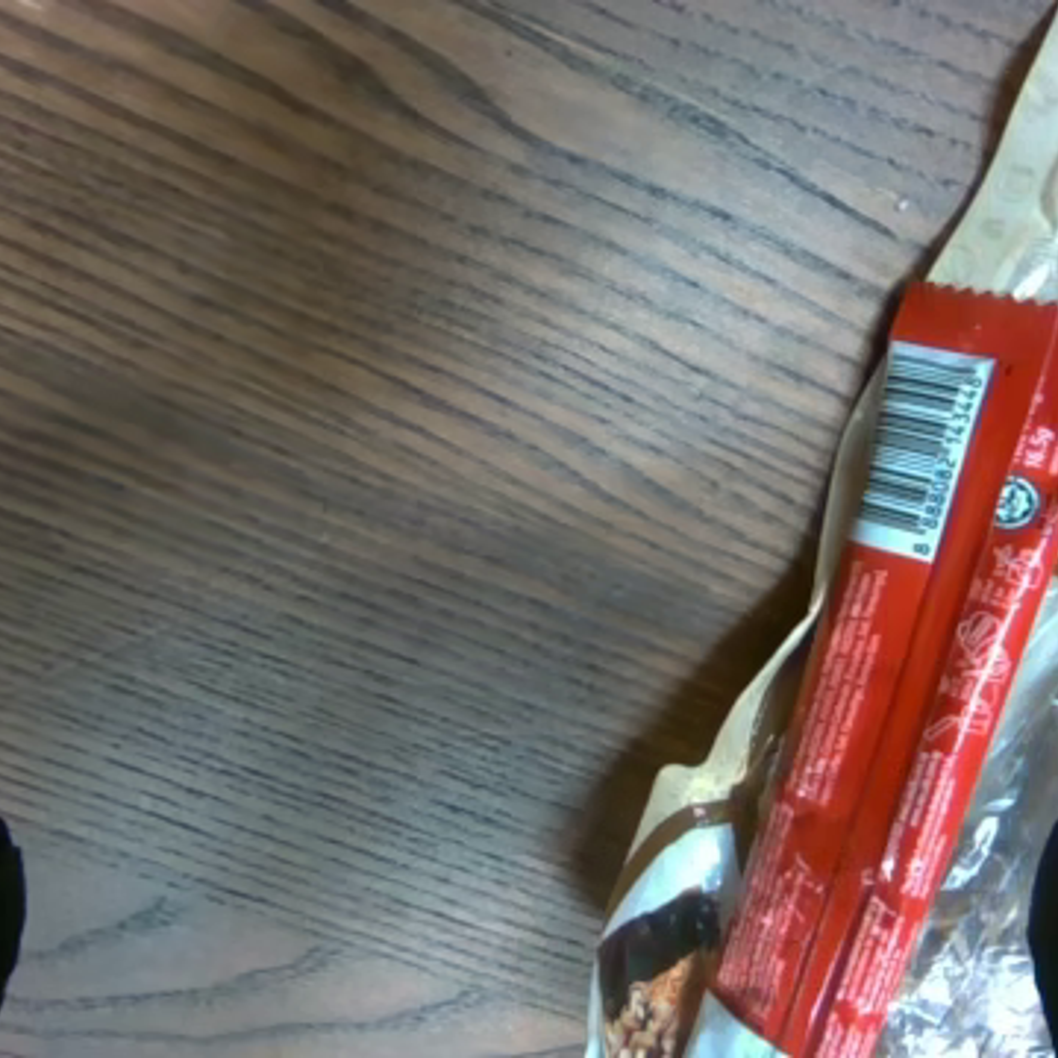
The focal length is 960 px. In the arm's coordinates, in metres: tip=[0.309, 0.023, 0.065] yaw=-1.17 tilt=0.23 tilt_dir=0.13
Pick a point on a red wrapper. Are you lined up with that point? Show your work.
Red wrapper: at (1003, 371)
Where the gripper would land: (482, 624)
Error right in the image ≈ 0.077 m
Error up in the image ≈ 0.047 m
Image right, in the arm's axes = (cos(yaw), sin(yaw)) = (cos(-1.17), sin(-1.17)) = (0.390, -0.921)
Image up, in the arm's axes = (-sin(yaw), cos(yaw)) = (0.921, 0.390)
Move = error right × image right + error up × image up = 0.077 × (0.390, -0.921) + 0.047 × (0.921, 0.390) = (0.073, -0.053) m
Goal = tip + move = (0.309, 0.023) + (0.073, -0.053) = (0.382, -0.030) m
Distance to move = √(0.073² + (-0.053)²) = 0.090 m
Lined up (within 0.02 m)? 0.090 ≥ 0.02, so no
